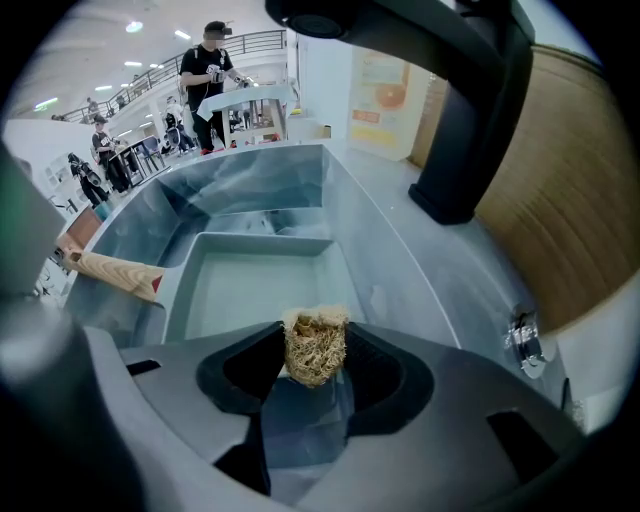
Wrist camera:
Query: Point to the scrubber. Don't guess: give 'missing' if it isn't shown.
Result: <314, 346>
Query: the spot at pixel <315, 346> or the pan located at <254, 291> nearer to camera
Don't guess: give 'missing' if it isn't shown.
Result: the spot at pixel <315, 346>
